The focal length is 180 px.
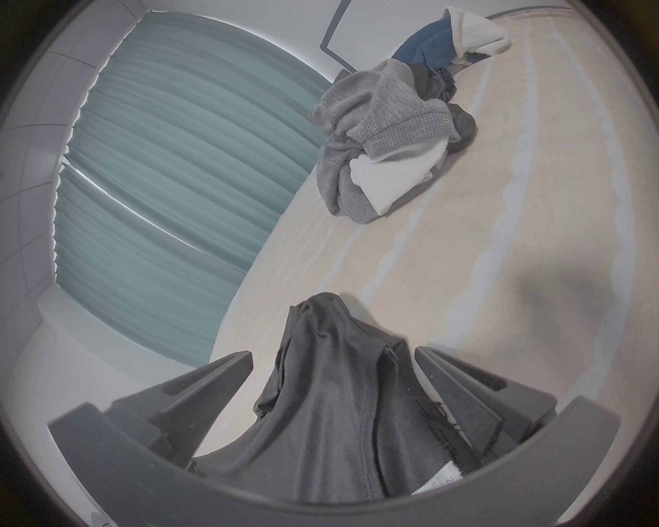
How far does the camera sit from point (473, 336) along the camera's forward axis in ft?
0.235

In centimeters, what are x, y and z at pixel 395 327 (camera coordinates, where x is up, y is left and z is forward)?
(-4.4, -4.5, 11.4)

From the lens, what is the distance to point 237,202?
4.016 ft

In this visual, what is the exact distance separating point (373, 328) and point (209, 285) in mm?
1712

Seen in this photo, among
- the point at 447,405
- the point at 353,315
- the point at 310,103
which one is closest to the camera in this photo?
the point at 447,405

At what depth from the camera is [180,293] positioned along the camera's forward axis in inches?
53.73

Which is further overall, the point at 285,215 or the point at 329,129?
the point at 285,215

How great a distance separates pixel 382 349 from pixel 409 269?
6.2 centimetres

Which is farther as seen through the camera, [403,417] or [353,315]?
[353,315]

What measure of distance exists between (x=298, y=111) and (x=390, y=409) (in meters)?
1.596

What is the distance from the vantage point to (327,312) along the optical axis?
15.6 centimetres

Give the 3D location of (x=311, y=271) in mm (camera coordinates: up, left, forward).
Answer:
(-12, 27, 270)

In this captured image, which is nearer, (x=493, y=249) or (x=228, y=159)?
(x=493, y=249)

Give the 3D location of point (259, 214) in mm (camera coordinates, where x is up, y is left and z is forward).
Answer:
(384, 545, 1310)

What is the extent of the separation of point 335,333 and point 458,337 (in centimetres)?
9.2

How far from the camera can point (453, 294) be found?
91 millimetres

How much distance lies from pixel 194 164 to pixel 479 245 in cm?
158.6

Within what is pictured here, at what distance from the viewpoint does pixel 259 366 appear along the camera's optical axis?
0.262 meters

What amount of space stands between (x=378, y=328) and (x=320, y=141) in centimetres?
146.9

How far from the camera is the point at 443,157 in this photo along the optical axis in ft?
0.434

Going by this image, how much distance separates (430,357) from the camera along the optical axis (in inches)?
2.95

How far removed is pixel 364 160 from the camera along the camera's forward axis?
17.4 centimetres

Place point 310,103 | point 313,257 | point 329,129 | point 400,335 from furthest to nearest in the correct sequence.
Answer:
1. point 310,103
2. point 313,257
3. point 329,129
4. point 400,335
